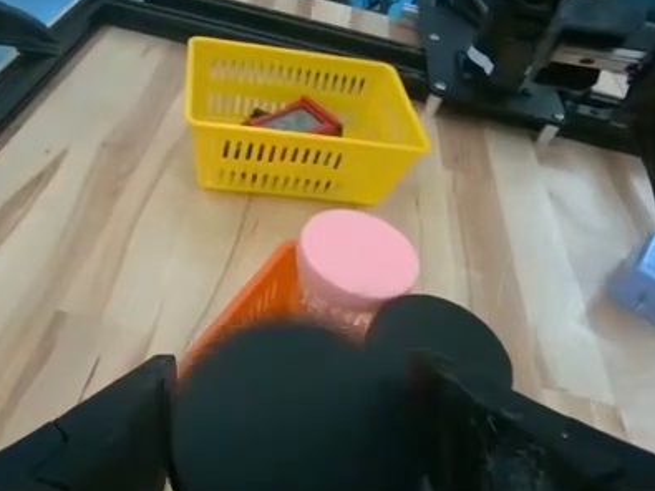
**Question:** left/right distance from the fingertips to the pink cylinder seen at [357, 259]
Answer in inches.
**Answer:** right by 1.1

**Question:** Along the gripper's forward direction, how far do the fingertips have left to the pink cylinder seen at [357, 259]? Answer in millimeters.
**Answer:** 84

